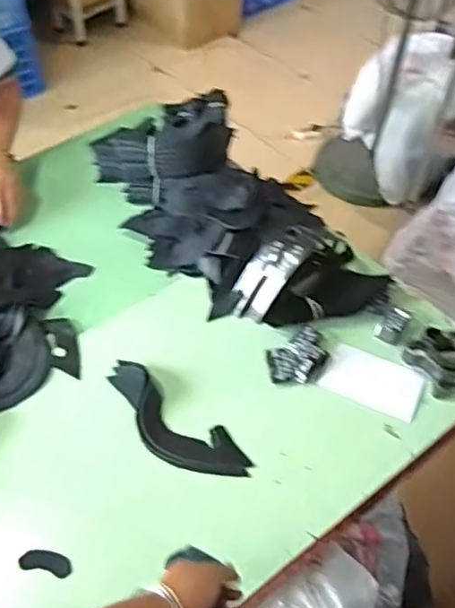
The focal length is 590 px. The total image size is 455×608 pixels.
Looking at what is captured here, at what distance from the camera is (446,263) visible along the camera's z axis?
1.751m

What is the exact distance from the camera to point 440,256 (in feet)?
5.759

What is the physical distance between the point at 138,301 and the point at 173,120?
437 mm

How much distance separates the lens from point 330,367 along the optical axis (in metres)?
1.001

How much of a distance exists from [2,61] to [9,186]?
1.005 ft

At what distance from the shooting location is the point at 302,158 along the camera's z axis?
8.420 ft

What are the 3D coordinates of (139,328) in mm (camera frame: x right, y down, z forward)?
(-158, 48, 1044)

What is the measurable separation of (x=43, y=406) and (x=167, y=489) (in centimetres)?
24.5

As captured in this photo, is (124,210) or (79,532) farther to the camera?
(124,210)

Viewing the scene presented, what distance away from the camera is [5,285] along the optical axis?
3.536ft

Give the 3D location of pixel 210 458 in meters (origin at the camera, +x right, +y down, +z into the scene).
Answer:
(-0.028, 0.240, 0.888)

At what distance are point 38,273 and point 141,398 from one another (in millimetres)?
368

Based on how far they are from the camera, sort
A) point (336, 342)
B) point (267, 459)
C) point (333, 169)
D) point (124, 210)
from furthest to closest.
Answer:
1. point (333, 169)
2. point (124, 210)
3. point (336, 342)
4. point (267, 459)

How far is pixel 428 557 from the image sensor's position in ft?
4.910

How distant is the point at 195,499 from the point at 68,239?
24.27 inches

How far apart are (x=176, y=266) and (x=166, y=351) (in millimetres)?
190

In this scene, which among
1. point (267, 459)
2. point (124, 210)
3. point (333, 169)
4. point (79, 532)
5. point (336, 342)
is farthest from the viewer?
point (333, 169)

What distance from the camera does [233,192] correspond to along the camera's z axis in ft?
3.735

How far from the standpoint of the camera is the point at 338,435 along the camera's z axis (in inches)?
36.38

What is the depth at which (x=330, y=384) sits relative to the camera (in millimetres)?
981

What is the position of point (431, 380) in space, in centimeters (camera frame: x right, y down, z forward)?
(32.4, 12.6, 95.1)

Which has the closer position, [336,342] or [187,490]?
[187,490]

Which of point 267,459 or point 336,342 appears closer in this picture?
point 267,459
